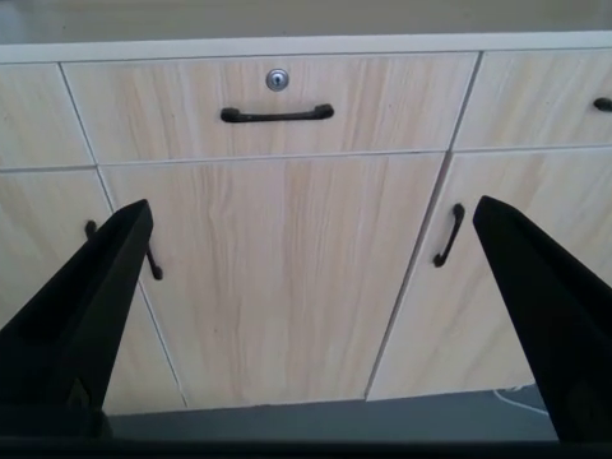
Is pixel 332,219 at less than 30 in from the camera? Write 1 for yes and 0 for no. 1
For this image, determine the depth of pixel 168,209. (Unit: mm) Pixel 168,209 sits about 511 mm away.
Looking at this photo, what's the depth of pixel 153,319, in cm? That's 71.6 cm.
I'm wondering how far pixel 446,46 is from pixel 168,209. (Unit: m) ~0.358 m
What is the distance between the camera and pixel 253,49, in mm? 380 mm or so.
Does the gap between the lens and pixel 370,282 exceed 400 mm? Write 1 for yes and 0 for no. 1
